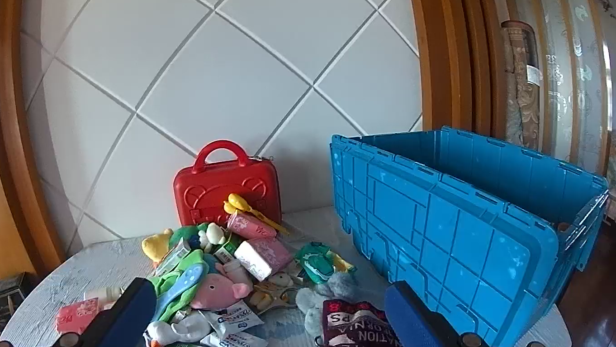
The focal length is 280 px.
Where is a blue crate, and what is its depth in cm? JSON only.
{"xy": [458, 214], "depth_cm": 27.7}
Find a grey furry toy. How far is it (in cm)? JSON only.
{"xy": [340, 286], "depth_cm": 50.5}
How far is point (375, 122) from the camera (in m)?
0.945
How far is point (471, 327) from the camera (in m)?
0.265
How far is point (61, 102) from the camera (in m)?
0.724
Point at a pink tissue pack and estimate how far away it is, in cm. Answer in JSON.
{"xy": [262, 257], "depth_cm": 56.6}
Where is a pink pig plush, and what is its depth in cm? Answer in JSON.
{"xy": [217, 291], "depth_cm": 51.7}
